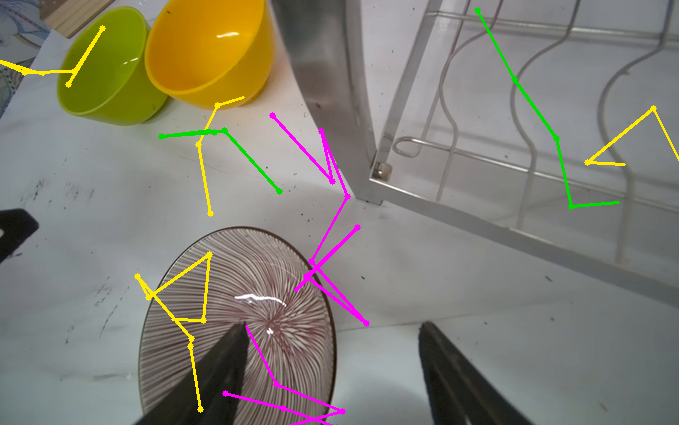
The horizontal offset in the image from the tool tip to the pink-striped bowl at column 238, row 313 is 2.6 inches to the left.
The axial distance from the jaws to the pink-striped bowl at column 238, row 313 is 2.3 inches.
